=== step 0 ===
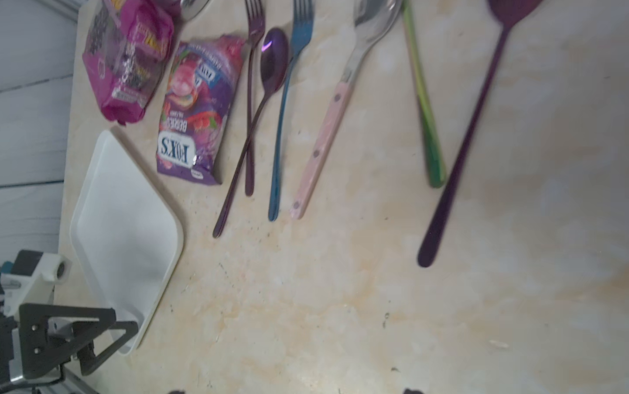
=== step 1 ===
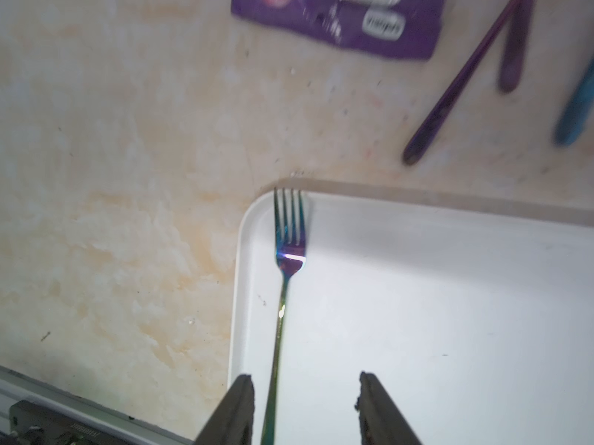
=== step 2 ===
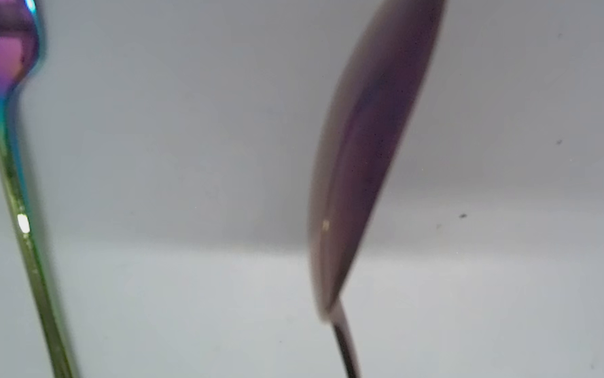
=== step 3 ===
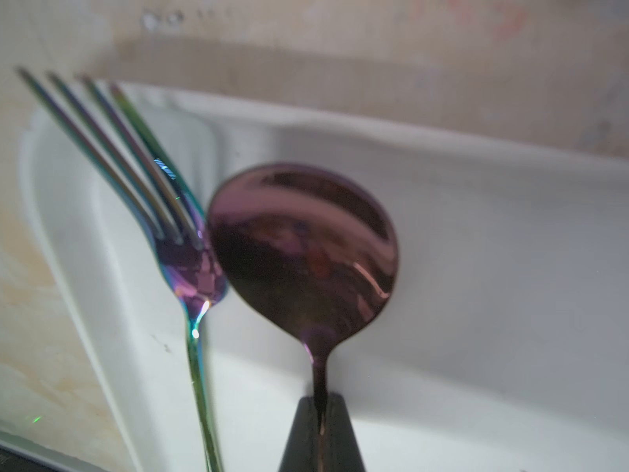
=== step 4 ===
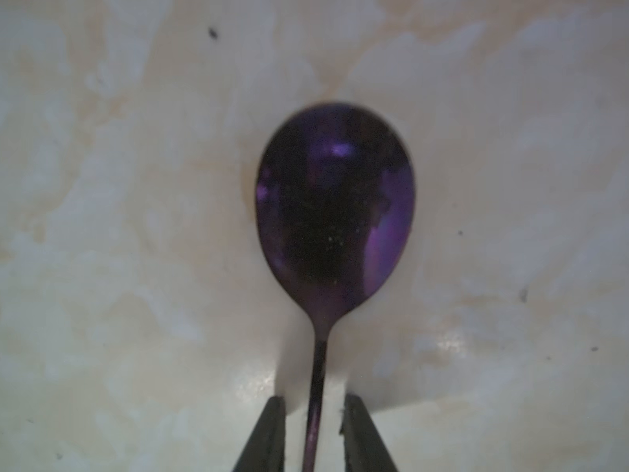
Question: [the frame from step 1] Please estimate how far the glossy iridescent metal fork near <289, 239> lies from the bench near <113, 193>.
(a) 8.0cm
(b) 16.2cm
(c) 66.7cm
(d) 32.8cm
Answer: (b)

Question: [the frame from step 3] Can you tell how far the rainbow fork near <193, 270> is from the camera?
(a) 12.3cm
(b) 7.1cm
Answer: (b)

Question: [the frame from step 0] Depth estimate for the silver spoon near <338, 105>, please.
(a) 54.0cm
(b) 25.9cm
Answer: (b)

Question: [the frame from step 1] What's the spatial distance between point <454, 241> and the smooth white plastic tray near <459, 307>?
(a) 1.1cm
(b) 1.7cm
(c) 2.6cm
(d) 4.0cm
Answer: (d)

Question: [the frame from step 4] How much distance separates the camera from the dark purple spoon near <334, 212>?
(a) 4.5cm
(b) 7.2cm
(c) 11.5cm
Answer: (b)

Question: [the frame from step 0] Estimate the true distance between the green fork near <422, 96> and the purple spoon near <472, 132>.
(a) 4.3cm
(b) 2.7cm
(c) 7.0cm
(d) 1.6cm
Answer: (a)

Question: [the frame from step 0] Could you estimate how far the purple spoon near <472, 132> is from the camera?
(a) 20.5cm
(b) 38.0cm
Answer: (a)

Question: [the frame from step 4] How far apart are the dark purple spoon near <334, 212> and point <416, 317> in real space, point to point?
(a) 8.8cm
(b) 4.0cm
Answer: (b)

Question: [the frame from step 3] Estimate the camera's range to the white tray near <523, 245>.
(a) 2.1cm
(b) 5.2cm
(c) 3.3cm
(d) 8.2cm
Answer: (b)

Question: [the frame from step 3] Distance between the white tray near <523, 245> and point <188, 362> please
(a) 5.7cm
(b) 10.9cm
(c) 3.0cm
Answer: (b)

